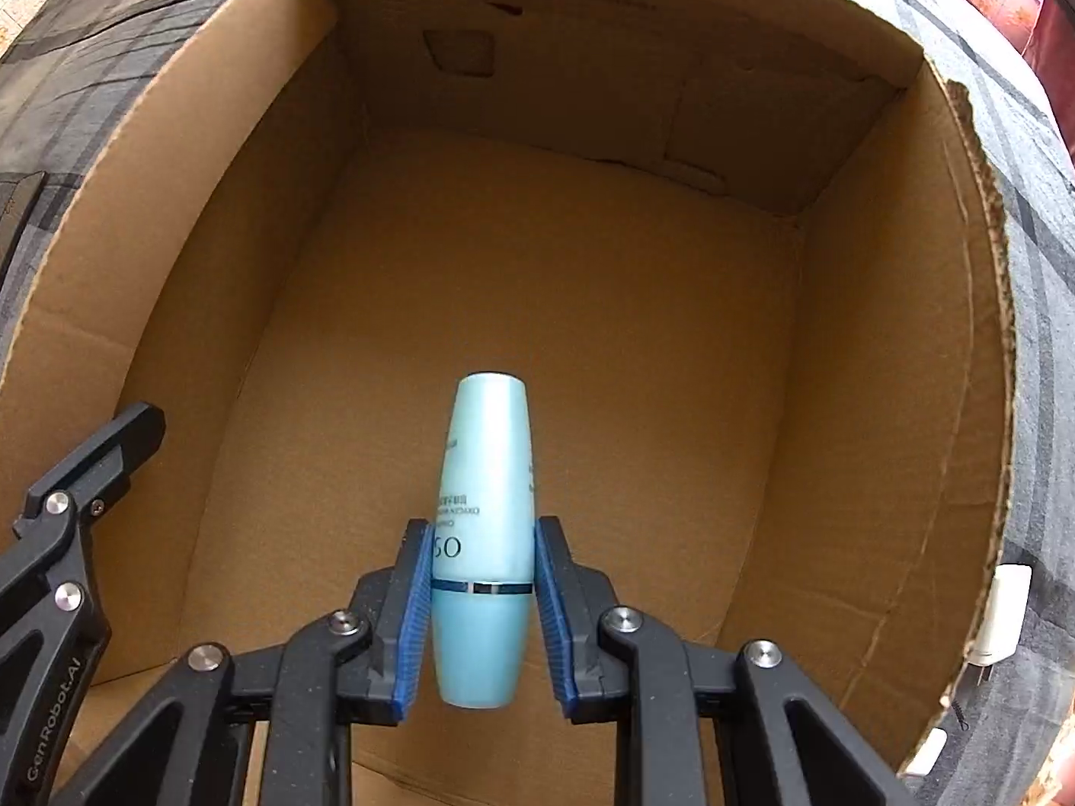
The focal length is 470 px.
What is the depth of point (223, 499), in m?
0.175
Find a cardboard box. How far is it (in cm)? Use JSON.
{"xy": [634, 170], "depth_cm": 17.8}
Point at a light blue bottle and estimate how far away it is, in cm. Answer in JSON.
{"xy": [485, 507], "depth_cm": 10.8}
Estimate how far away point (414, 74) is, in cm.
16.1
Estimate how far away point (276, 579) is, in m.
0.167
